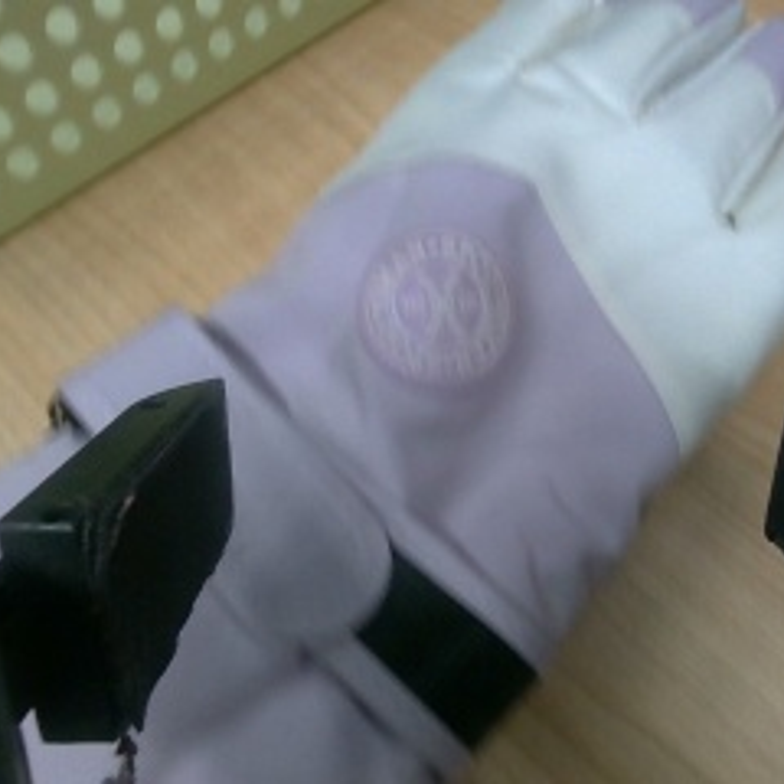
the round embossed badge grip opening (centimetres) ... 2.7
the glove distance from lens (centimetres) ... 13.5
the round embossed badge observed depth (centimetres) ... 12.6
